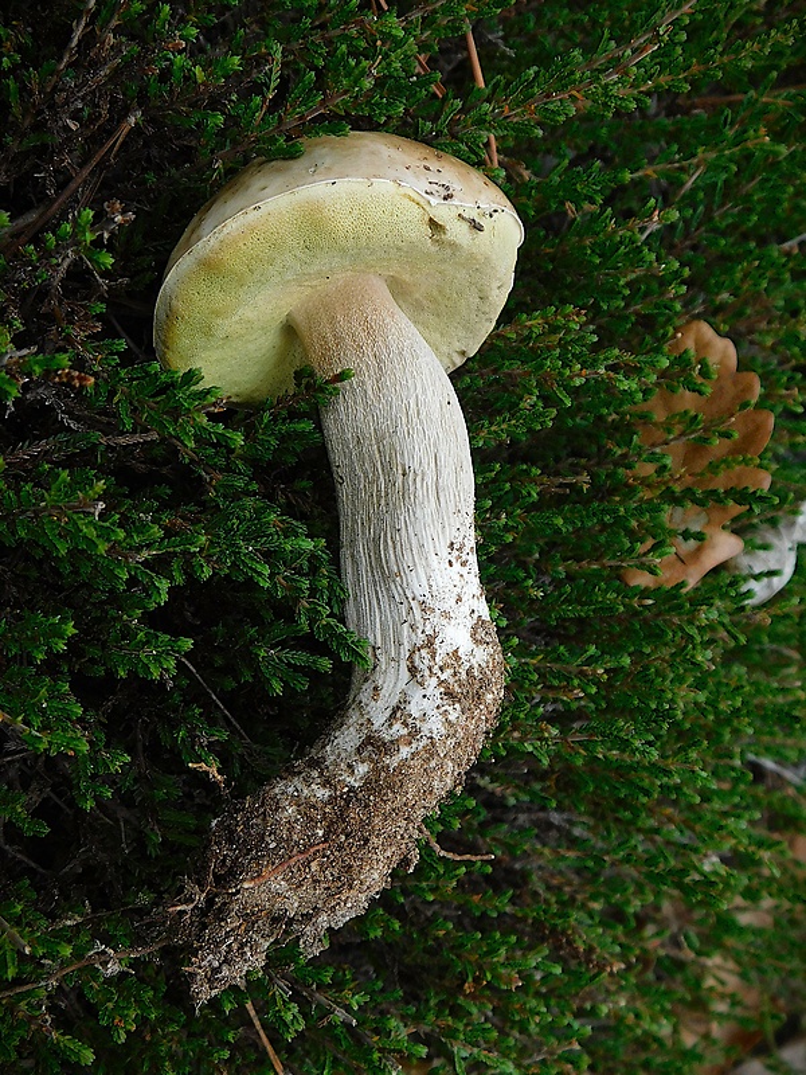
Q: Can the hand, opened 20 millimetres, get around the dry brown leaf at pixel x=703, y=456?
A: no
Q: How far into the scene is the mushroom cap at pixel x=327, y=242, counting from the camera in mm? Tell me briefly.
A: Roughly 250 millimetres from the viewpoint.
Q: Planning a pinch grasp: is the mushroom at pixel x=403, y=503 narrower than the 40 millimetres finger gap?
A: no
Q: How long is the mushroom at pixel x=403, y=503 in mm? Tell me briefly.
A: 186 millimetres, roughly.
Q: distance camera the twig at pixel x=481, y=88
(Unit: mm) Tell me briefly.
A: Around 282 millimetres.
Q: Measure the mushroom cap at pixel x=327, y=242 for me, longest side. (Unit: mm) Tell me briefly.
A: I'd guess 80 millimetres.
